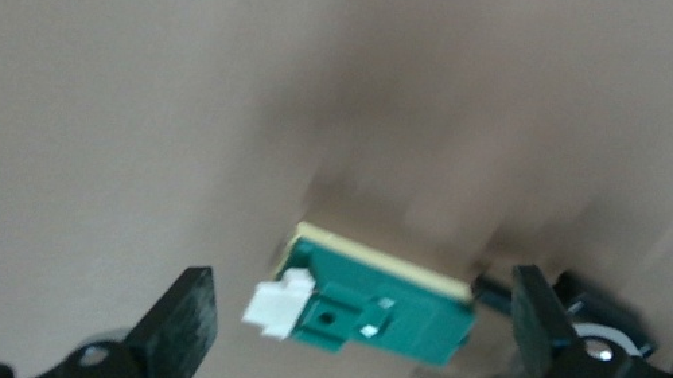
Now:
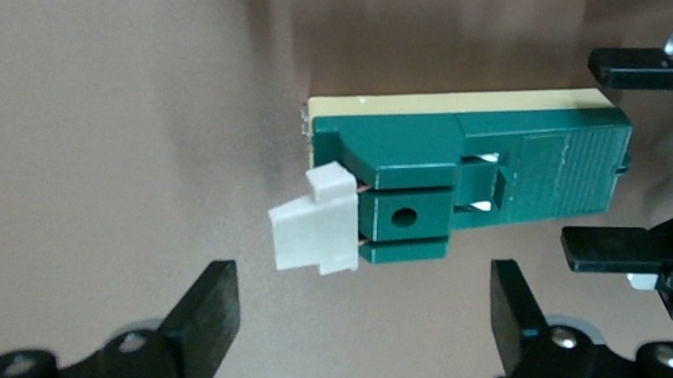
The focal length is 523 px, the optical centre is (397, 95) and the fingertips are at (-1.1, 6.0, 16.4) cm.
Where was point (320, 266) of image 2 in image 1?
[266, 328]
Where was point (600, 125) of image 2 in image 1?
[458, 311]
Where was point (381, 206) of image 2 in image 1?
[318, 306]
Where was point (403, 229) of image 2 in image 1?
[321, 325]
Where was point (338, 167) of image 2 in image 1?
[307, 273]
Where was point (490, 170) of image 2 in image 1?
[385, 310]
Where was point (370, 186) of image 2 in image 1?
[317, 292]
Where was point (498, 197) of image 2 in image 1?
[383, 328]
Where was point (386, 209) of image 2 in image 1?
[319, 309]
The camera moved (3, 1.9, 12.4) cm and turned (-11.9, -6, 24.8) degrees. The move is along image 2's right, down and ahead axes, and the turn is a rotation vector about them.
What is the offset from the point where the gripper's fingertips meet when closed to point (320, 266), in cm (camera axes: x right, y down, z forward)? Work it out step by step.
Same point in image 1: (266, 328)
Lens distortion: small
Corrected for the turn = (266, 328) rotated by (11.9, 6, -24.8) degrees = (407, 227)
Parallax in x = 407 − 320 = 87 px
Pixels from centre = 407 − 397 = 10 px
Depth = (focal length × move right − pixels from centre × move ahead) ÷ parallax = (523 × 3 − 10 × 12.4) ÷ 87 = (1569 − 124) ÷ 87 = 1445 ÷ 87 = 16.6 cm
Right of the camera = (x − centre x) × depth ÷ focal length = (320 − 397) × 16.6 ÷ 523 = -2.4 cm
Down from the camera = (y − centre y) × depth ÷ focal length = (266 − 95) × 16.6 ÷ 523 = 5.4 cm
From the fingertips = (right, down, depth) − fingertips = (-2.4, 5.4, 16.6) − (-1.1, 6.0, 16.4) = (-1.3, -0.6, 0.2) cm
Between the fingers? yes
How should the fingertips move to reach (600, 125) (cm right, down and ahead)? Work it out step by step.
Same point in image 1: (458, 311)
Lens distortion: small, but there's too little parallax to triangulate reliably
Depth ≈ 18.7 cm
Right of the camera = (x − centre x) × depth ÷ focal length = (600 − 397) × 18.7 ÷ 523 = 7.3 cm
Down from the camera = (y − centre y) × depth ÷ focal length = (125 − 95) × 18.7 ÷ 523 = 1.1 cm
From the fingertips = (right, down, depth) − fingertips = (7.3, 1.1, 18.7) − (-1.1, 6.0, 16.4) = (8.4, -4.9, 2.3) cm
Between the fingers? no
